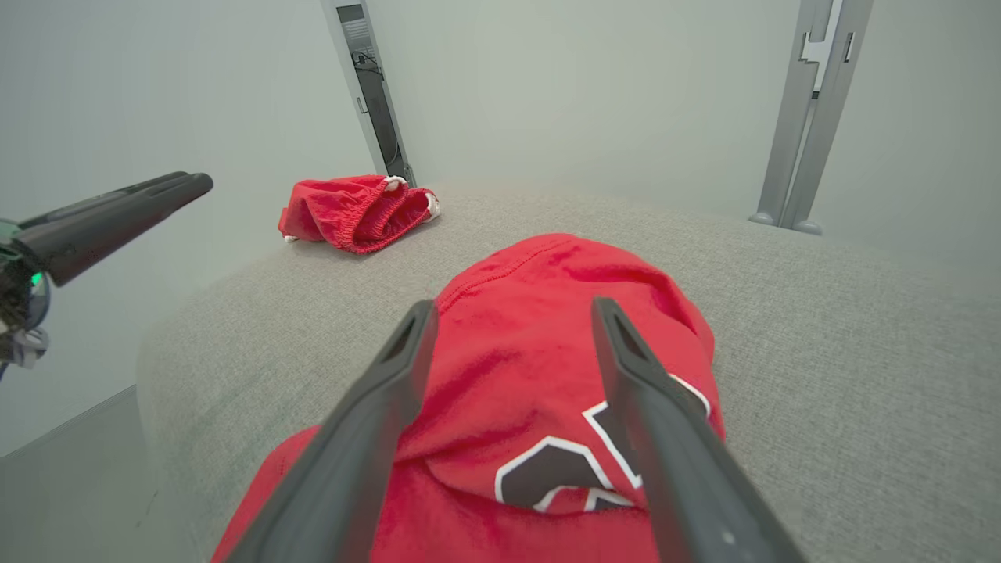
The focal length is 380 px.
(1) How far back from the lens is the red garment at pixel (356, 212)?
Solution: 399 millimetres.
(2) Next: overall length of the red garment at pixel (356, 212).
Solution: 173 millimetres.
